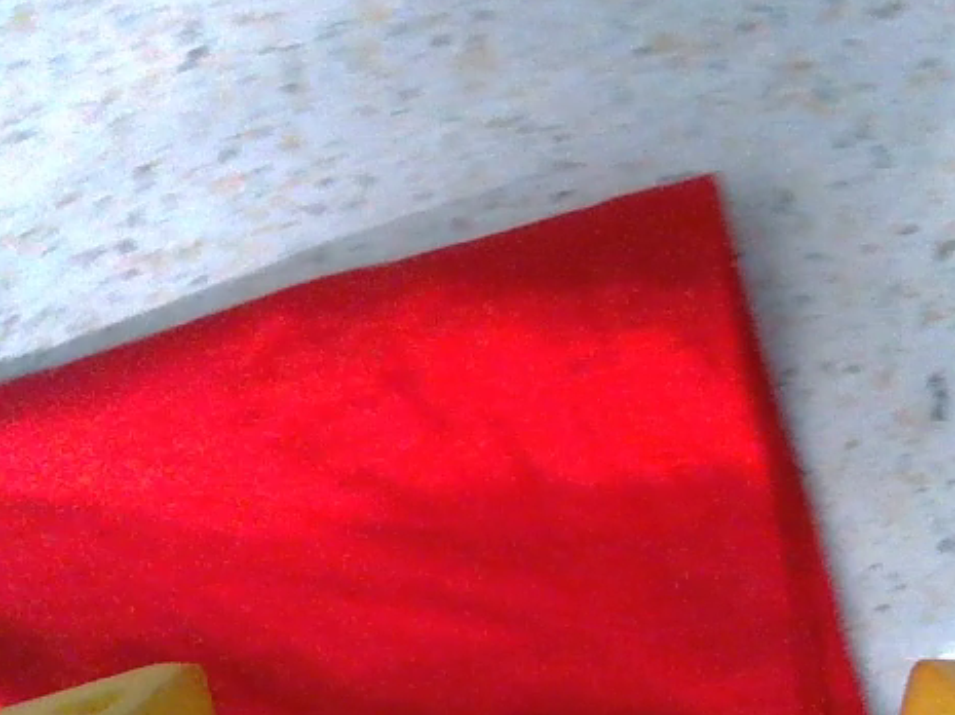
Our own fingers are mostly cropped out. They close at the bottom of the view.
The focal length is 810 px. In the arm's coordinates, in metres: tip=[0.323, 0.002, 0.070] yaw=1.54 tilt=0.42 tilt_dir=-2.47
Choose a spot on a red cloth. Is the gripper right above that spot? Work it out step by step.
Red cloth: pixel (461, 506)
Going straight down, the gripper lands at: (638, 555)
Offset right in the picture ≈ -0.033 m
Offset up in the picture ≈ 0.008 m
Picture right, in the arm's axes = (cos(yaw), sin(yaw)) = (cos(1.54), sin(1.54)) = (0.031, 1.000)
Picture up, in the arm's axes = (-sin(yaw), cos(yaw)) = (-1.000, 0.031)
Move = offset right × picture right + offset up × picture up = -0.033 × (0.031, 1.000) + 0.008 × (-1.000, 0.031) = (-0.009, -0.033) m
Target = tip + move = (0.323, 0.002) + (-0.009, -0.033) = (0.314, -0.031) m
Distance to move = √((-0.009)² + (-0.033)²) = 0.034 m
Lined up (within 0.02 m)? 0.034 ≥ 0.02, so no
